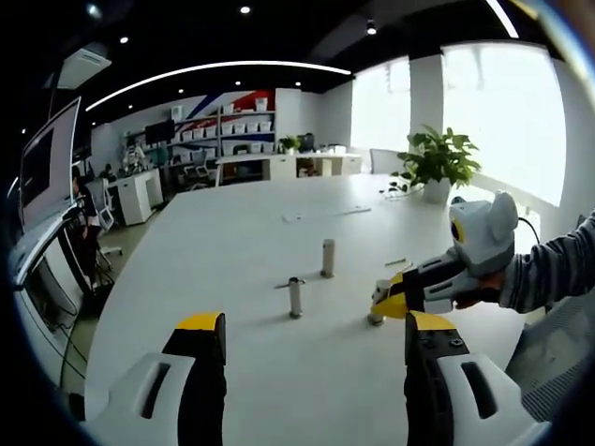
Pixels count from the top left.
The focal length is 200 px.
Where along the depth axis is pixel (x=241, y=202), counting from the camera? 0.728 m
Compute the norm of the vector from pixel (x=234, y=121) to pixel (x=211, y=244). 5.277 m
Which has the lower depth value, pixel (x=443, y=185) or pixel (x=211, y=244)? pixel (x=211, y=244)
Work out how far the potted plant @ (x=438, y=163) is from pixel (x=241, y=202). 0.840 m
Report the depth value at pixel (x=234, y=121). 4.664 m
